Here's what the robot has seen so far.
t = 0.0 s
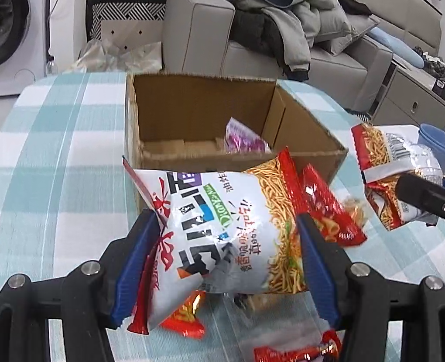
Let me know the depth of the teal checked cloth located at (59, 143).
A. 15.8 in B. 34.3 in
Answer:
A. 15.8 in
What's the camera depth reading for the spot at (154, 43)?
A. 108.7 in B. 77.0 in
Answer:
B. 77.0 in
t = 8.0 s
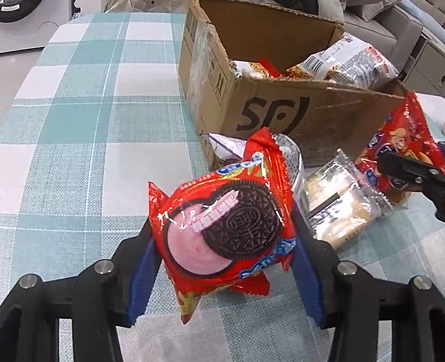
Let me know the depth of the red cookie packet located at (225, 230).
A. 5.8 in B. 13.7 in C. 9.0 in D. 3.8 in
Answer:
D. 3.8 in
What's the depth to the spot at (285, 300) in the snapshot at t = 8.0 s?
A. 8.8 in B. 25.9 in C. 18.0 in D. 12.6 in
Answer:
A. 8.8 in
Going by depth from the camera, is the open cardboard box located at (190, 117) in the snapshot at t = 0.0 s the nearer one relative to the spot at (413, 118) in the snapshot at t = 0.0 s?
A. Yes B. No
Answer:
A. Yes
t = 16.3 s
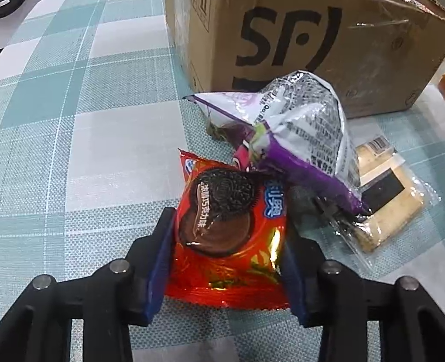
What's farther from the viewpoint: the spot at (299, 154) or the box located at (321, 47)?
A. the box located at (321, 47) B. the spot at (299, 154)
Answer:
A. the box located at (321, 47)
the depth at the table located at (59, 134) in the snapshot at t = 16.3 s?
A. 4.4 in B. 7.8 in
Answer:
B. 7.8 in
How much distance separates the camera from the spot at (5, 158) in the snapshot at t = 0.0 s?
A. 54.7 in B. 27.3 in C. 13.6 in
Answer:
C. 13.6 in
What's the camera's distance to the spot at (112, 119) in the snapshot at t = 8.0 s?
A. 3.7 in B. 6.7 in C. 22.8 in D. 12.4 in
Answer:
D. 12.4 in
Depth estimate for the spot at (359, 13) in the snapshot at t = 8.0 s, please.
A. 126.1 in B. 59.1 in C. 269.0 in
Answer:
B. 59.1 in
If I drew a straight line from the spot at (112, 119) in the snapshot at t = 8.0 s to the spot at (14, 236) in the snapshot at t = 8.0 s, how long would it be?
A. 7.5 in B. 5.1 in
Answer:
A. 7.5 in
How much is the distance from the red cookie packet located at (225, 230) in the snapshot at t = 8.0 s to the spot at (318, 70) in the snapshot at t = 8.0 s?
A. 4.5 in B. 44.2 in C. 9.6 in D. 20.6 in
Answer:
C. 9.6 in
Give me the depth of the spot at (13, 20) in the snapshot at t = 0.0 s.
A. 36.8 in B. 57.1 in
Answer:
A. 36.8 in
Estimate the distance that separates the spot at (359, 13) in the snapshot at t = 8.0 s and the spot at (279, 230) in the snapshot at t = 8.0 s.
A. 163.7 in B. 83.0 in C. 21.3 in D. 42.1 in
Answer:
B. 83.0 in
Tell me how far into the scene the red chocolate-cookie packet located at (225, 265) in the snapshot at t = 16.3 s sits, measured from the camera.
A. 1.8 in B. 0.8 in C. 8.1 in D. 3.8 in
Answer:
D. 3.8 in
